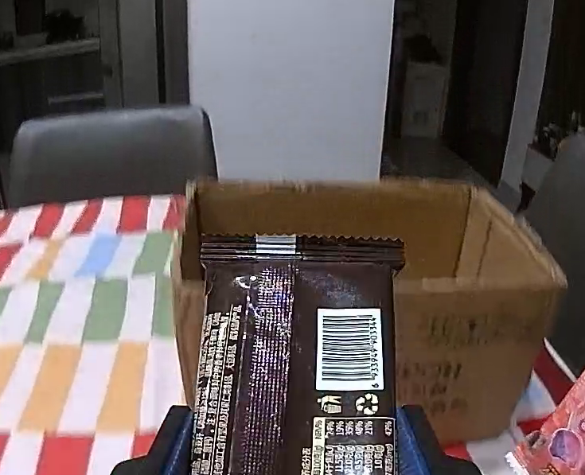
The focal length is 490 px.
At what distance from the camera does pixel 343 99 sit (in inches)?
56.95

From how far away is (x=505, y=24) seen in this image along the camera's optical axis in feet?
8.520

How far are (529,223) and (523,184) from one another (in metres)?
1.855

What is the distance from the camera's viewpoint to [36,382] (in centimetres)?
37.1

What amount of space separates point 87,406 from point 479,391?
0.298m

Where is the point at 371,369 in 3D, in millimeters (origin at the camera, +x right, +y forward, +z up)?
(19, 115, -32)

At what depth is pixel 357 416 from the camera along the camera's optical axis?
0.351 ft

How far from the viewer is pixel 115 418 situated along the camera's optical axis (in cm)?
34.3

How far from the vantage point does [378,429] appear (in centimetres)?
10.5

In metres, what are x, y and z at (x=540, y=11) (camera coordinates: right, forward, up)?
(1.300, 2.169, 1.239)

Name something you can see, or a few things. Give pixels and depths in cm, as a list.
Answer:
- dark brown snack packet [292, 452]: 10.1 cm
- open cardboard box [484, 309]: 25.7 cm

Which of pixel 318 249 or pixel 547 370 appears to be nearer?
pixel 318 249

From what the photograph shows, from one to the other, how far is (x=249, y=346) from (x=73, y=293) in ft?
1.432

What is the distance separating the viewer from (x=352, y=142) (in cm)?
152.0

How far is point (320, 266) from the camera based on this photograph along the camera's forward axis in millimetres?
136

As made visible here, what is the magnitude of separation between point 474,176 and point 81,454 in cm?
302.5

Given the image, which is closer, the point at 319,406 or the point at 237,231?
the point at 319,406

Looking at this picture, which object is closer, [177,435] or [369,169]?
[177,435]
